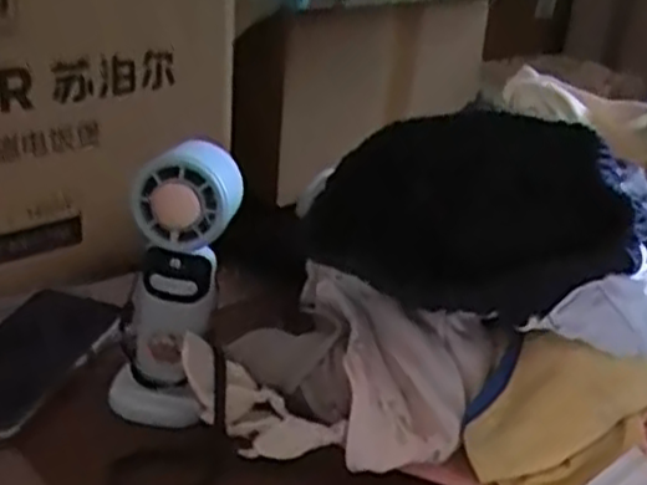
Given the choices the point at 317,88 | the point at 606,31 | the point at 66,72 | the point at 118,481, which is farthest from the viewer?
the point at 606,31

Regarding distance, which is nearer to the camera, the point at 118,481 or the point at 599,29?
the point at 118,481

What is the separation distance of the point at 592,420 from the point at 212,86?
45.3 centimetres

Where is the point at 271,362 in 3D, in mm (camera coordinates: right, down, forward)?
(-33, 76, 556)

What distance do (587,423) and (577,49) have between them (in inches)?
42.66

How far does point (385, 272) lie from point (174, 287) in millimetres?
131

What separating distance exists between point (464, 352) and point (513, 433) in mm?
60

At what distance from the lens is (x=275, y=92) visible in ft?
3.119

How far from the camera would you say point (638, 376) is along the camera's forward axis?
532 mm

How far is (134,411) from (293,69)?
486 mm

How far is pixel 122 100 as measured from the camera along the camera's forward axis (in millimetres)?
760

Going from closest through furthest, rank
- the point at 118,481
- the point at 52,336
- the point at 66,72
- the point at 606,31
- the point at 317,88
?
1. the point at 118,481
2. the point at 66,72
3. the point at 52,336
4. the point at 317,88
5. the point at 606,31

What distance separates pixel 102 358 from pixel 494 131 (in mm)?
298

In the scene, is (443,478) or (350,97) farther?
(350,97)

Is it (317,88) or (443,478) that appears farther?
(317,88)

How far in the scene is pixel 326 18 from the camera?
951 mm

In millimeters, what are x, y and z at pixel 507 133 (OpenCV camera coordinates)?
(102, -61, 495)

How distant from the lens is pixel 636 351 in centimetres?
51.7

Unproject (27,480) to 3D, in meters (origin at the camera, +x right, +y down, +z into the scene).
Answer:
(-0.162, 0.130, 0.482)

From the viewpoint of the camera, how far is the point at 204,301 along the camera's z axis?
1.834ft

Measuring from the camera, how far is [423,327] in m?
0.552

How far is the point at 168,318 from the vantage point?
55.8cm

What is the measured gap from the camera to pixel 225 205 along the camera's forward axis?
1.732 feet
